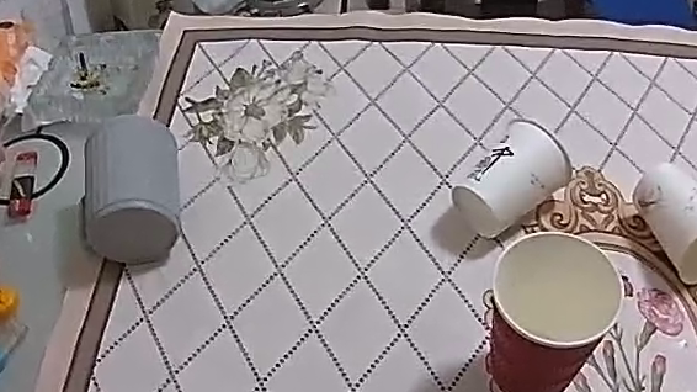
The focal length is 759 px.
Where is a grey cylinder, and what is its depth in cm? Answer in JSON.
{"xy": [133, 190], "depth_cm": 60.3}
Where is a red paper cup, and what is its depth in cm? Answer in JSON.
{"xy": [546, 324], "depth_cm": 45.0}
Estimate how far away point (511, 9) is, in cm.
142.4
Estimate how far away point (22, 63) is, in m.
0.794
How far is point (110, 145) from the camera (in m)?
0.634
